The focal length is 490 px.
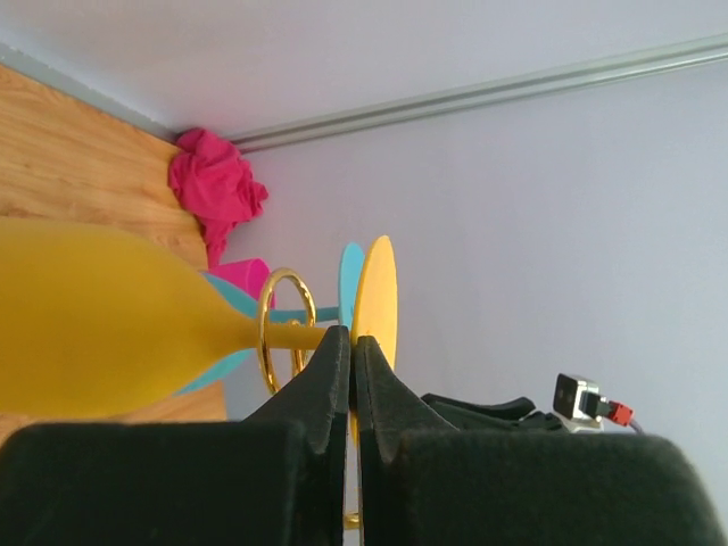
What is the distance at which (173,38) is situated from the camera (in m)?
0.528

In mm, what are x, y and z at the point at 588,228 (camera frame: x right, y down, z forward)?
(344, -69, 758)

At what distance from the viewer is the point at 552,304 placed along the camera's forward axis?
76.7cm

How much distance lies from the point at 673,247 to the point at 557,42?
34.4cm

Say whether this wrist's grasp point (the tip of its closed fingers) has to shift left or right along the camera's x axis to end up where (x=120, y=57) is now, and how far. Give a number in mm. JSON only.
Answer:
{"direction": "left", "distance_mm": 274}

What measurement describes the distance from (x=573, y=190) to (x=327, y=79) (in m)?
0.409

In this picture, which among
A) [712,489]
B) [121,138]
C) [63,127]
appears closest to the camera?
[63,127]

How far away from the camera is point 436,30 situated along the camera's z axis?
1.962 ft

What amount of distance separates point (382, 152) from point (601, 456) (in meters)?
0.818

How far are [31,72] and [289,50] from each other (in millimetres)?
281

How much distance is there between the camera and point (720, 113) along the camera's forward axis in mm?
722

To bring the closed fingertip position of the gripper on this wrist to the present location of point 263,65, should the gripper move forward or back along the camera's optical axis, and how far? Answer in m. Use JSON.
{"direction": "forward", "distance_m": 0.470}

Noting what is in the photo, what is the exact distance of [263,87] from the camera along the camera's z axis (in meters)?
0.679

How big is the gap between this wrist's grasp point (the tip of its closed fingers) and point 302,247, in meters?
0.710

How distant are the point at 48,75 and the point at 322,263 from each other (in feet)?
1.520

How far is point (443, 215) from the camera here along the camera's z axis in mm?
803

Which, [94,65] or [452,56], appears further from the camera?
[452,56]

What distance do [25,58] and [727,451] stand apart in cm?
102.6

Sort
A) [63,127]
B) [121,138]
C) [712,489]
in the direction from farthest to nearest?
[712,489] > [121,138] > [63,127]

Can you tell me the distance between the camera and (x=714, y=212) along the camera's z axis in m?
0.722

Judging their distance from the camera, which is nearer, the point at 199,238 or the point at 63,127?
the point at 63,127

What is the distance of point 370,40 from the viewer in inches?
23.57

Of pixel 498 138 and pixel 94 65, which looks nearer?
pixel 94 65

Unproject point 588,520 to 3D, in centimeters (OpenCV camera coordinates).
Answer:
(1.4, 1.5, 3.0)

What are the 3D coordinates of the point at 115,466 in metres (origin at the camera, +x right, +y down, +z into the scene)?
(-0.016, 0.013, 0.032)

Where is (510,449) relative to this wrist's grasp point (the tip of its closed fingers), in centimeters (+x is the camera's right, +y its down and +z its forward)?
(1.4, -0.8, -11.6)

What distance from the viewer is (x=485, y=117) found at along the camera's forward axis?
79.0 centimetres
